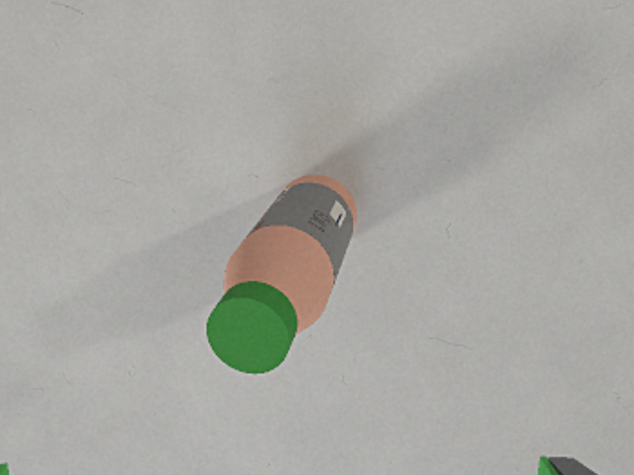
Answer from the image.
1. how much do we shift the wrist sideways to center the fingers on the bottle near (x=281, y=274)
0.4cm to the right
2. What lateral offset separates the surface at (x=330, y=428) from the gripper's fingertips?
3.7cm to the right
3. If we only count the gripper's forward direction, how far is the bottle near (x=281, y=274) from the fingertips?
10.9cm
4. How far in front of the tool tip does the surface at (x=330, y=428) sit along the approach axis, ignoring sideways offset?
22.2cm
